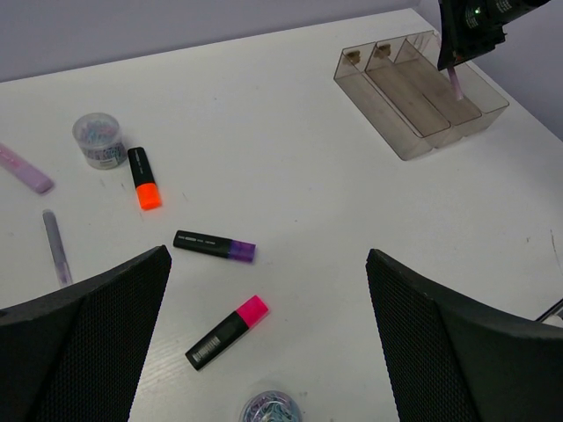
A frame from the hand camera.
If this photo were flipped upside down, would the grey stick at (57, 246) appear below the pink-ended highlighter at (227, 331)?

Yes

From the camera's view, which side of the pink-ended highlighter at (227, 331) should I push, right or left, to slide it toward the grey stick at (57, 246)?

Right

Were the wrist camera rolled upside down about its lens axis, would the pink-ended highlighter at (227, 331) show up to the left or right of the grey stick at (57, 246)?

Left

